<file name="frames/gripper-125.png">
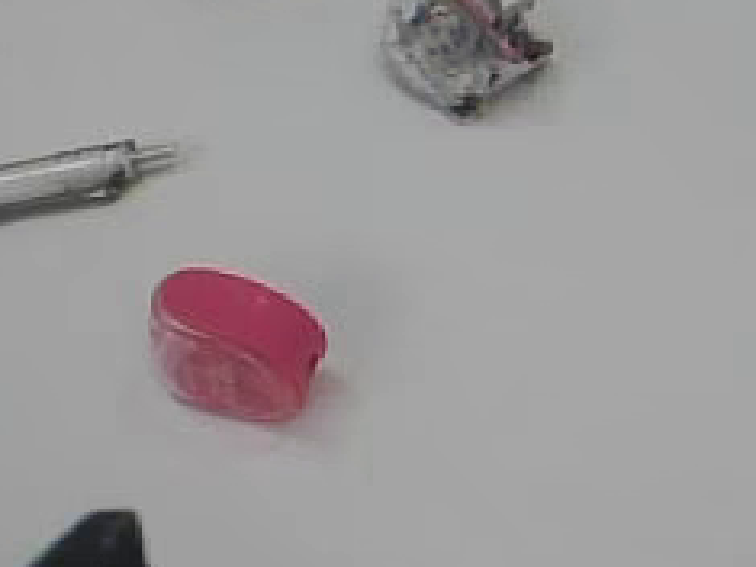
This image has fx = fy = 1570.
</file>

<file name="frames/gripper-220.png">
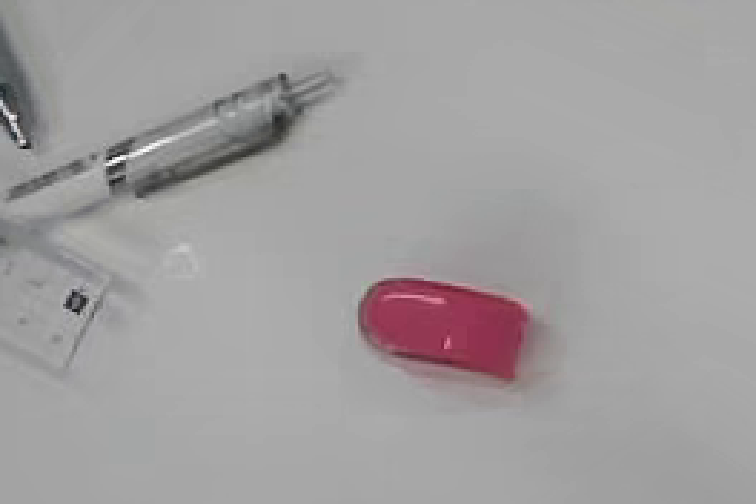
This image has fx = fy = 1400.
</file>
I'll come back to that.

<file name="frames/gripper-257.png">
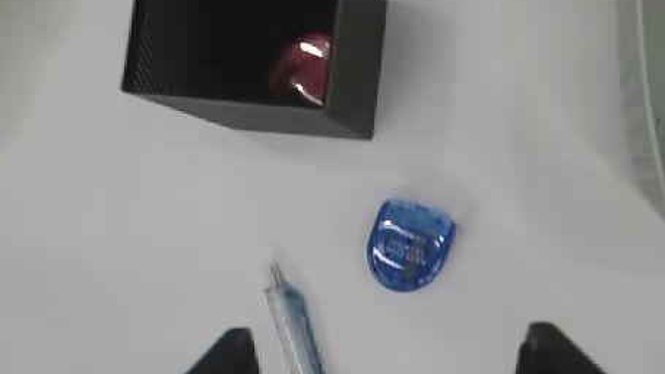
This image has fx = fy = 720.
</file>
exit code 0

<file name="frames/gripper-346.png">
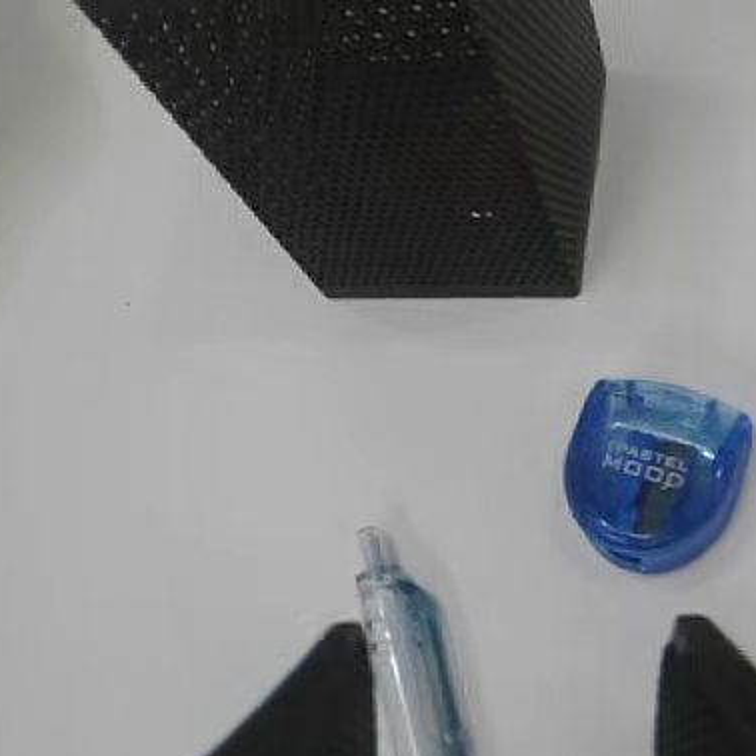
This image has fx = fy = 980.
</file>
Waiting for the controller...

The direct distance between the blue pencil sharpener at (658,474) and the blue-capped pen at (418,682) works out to 6.9 centimetres.
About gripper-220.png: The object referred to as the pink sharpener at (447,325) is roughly 4.2 centimetres long.
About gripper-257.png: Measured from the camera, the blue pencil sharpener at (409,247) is 32.4 centimetres away.
